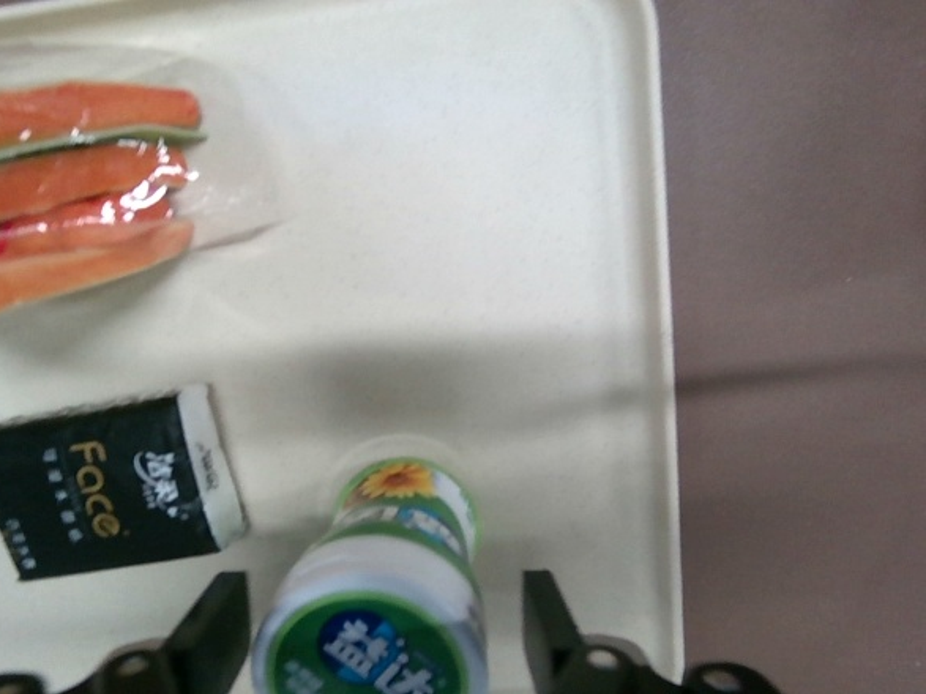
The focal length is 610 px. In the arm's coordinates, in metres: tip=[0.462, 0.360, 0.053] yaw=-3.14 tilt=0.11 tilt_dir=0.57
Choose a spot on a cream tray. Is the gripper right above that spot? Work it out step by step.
Cream tray: at (469, 237)
Going straight down, the gripper lands at: (390, 588)
Error right in the picture ≈ 0.019 m
Error up in the picture ≈ 0.089 m
Picture right, in the arm's axes = (cos(yaw), sin(yaw)) = (cos(-3.14), sin(-3.14)) = (-1.000, -0.002)
Picture up, in the arm's axes = (-sin(yaw), cos(yaw)) = (0.002, -1.000)
Move = error right * picture right + error up * picture up = 0.019 * (-1.000, -0.002) + 0.089 * (0.002, -1.000) = (-0.019, -0.089) m
Target = tip + move = (0.462, 0.360) + (-0.019, -0.089) = (0.443, 0.271) m
Distance to move = sqrt((-0.019)^2 + (-0.089)^2) = 0.091 m
Lined up (within 0.02 m)? 0.091 >= 0.02, so no
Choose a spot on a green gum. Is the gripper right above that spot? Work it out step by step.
Green gum: at (376, 633)
Going straight down, the gripper lands at: (390, 588)
Error right in the picture ≈ 0.001 m
Error up in the picture ≈ 0.003 m
Picture right, in the arm's axes = (cos(yaw), sin(yaw)) = (cos(-3.14), sin(-3.14)) = (-1.000, -0.002)
Picture up, in the arm's axes = (-sin(yaw), cos(yaw)) = (0.002, -1.000)
Move = error right * picture right + error up * picture up = 0.001 * (-1.000, -0.002) + 0.003 * (0.002, -1.000) = (-0.001, -0.003) m
Target = tip + move = (0.462, 0.360) + (-0.001, -0.003) = (0.461, 0.357) m
Distance to move = sqrt((-0.001)^2 + (-0.003)^2) = 0.003 m
Lined up (within 0.02 m)? 0.003 < 0.02, so yes
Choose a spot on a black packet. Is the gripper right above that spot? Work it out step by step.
Black packet: at (108, 481)
Going straight down, the gripper lands at: (390, 588)
Error right in the picture ≈ -0.093 m
Error up in the picture ≈ 0.016 m
Picture right, in the arm's axes = (cos(yaw), sin(yaw)) = (cos(-3.14), sin(-3.14)) = (-1.000, -0.002)
Picture up, in the arm's axes = (-sin(yaw), cos(yaw)) = (0.002, -1.000)
Move = error right * picture right + error up * picture up = -0.093 * (-1.000, -0.002) + 0.016 * (0.002, -1.000) = (0.093, -0.016) m
Target = tip + move = (0.462, 0.360) + (0.093, -0.016) = (0.555, 0.344) m
Distance to move = sqrt(0.093^2 + (-0.016)^2) = 0.094 m
Lined up (within 0.02 m)? 0.094 >= 0.02, so no
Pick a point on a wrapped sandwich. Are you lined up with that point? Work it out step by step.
Wrapped sandwich: at (51, 190)
Going straight down, the gripper lands at: (390, 588)
Error right in the picture ≈ -0.082 m
Error up in the picture ≈ 0.101 m
Picture right, in the arm's axes = (cos(yaw), sin(yaw)) = (cos(-3.14), sin(-3.14)) = (-1.000, -0.002)
Picture up, in the arm's axes = (-sin(yaw), cos(yaw)) = (0.002, -1.000)
Move = error right * picture right + error up * picture up = -0.082 * (-1.000, -0.002) + 0.101 * (0.002, -1.000) = (0.082, -0.101) m
Target = tip + move = (0.462, 0.360) + (0.082, -0.101) = (0.544, 0.259) m
Distance to move = sqrt(0.082^2 + (-0.101)^2) = 0.130 m
Lined up (within 0.02 m)? 0.130 >= 0.02, so no
